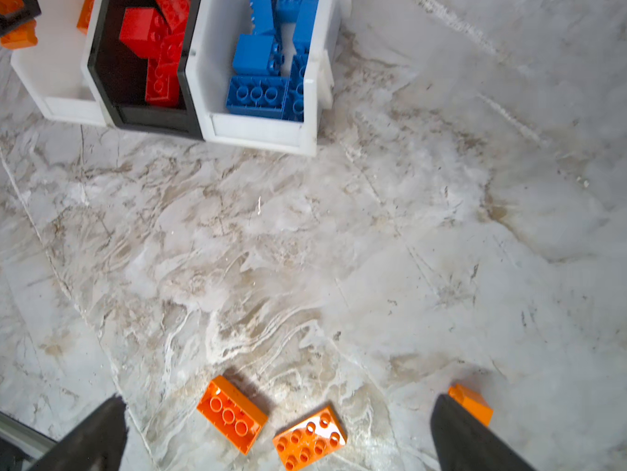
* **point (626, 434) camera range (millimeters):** 251
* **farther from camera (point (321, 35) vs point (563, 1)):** point (563, 1)
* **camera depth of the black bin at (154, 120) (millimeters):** 320
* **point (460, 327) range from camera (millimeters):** 278
